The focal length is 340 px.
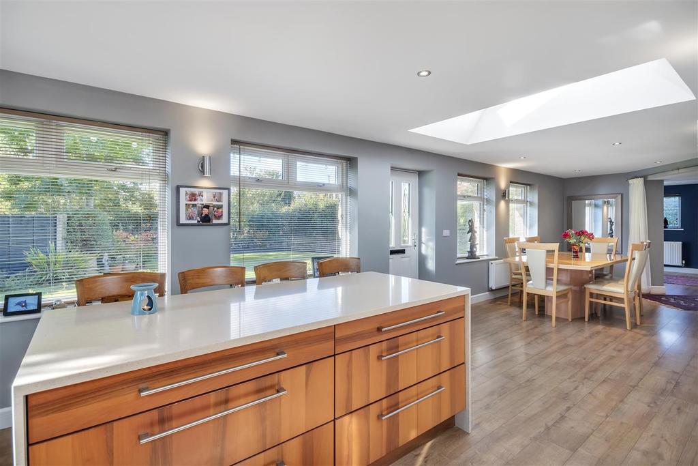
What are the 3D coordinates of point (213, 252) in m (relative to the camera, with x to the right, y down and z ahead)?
(-1.28, 0.19, 3.15)

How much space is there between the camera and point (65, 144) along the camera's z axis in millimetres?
2602

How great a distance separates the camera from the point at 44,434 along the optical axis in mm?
957

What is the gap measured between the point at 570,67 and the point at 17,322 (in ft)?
13.7

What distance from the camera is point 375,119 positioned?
3371 millimetres

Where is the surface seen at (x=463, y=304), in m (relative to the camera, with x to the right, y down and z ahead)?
(0.72, 0.45, 2.12)

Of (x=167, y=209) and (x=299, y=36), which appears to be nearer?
(x=299, y=36)

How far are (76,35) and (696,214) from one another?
12.2m

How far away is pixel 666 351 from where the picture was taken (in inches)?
136

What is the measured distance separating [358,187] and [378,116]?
107 cm

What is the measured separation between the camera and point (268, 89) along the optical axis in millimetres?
2623

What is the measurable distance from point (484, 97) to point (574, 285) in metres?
3.44

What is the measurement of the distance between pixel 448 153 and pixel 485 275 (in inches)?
89.7

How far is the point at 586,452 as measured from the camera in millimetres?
1958

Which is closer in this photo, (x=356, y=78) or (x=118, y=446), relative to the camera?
(x=118, y=446)

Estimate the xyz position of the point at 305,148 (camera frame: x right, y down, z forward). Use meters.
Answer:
(-0.48, -0.94, 3.72)

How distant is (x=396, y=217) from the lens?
16.3 feet

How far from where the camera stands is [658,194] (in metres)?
6.40

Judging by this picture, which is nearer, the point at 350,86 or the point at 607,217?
the point at 350,86

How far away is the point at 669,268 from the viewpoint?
8.78 meters

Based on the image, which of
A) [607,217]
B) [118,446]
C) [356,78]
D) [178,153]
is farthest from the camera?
[607,217]

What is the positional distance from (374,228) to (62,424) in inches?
142

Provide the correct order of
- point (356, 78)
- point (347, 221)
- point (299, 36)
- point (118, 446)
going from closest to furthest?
point (118, 446) < point (299, 36) < point (356, 78) < point (347, 221)
